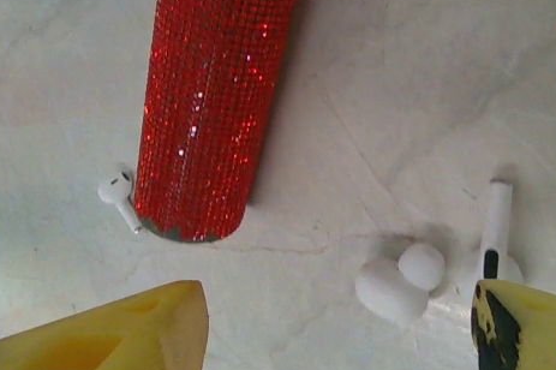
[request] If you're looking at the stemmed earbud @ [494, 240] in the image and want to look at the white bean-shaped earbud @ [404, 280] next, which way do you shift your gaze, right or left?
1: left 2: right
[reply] 1
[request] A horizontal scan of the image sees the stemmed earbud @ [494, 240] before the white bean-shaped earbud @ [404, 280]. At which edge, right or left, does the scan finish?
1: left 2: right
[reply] 1
